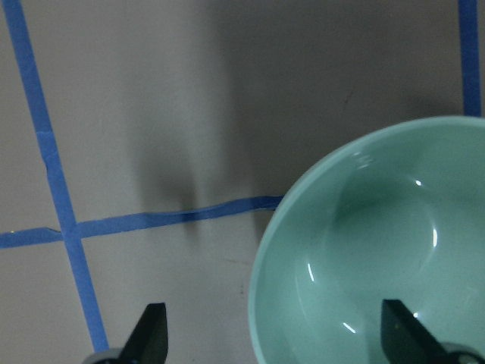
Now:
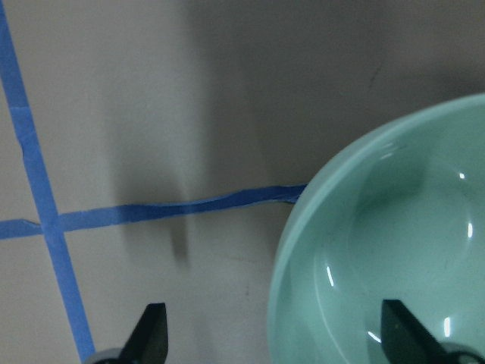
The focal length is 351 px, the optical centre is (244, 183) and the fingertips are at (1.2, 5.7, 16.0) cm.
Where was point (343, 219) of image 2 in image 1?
[322, 224]
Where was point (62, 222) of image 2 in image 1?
[79, 230]
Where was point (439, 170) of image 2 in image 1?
[406, 180]
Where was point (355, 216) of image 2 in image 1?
[332, 221]
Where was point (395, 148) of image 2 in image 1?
[364, 161]
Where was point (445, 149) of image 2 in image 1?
[409, 162]
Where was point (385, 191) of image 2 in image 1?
[359, 199]
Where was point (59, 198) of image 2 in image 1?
[77, 209]
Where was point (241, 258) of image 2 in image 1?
[235, 261]
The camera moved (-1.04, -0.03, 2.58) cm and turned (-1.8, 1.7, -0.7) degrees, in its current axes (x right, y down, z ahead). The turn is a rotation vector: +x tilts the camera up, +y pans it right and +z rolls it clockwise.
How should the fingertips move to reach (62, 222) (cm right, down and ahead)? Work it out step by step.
Same point in image 1: (79, 230)
Lens distortion: small
Corrected for the turn = (79, 230) rotated by (1.8, -1.7, 0.7) degrees = (66, 217)
Parallax in y = 217 - 222 = -5 px, too small to triangulate
Depth: about 18.1 cm
Right of the camera = (x - centre x) * depth / focal length = (62 - 244) * 18.1 / 351 = -9.4 cm
Down from the camera = (y - centre y) * depth / focal length = (222 - 183) * 18.1 / 351 = 2.0 cm
Offset = (right, down, depth) - fingertips = (-9.4, 2.0, 18.1) - (1.2, 5.7, 16.0) = (-10.6, -3.7, 2.1) cm
Would closing now pinch that exact spot? no
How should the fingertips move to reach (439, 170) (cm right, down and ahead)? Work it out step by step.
Same point in image 1: (406, 180)
Lens distortion: small
Corrected for the turn = (406, 180) rotated by (1.8, -1.7, 0.7) degrees = (394, 171)
Parallax in x = 394 - 439 = -45 px
Pixels from centre = 394 - 244 = 150 px
Depth = (focal length * move right - pixels from centre * move ahead) / parallax = (351 * (-1.04) - 150 * 2.58) / (-45) = (-365.04 - 387) / (-45) = -752.04 / (-45) = 16.7 cm
Right of the camera = (x - centre x) * depth / focal length = (439 - 244) * 16.7 / 351 = 9.3 cm
Down from the camera = (y - centre y) * depth / focal length = (170 - 183) * 16.7 / 351 = -0.6 cm
Offset = (right, down, depth) - fingertips = (9.3, -0.6, 16.7) - (1.2, 5.7, 16.0) = (8.1, -6.3, 0.7) cm
Would closing now pinch that exact spot? no
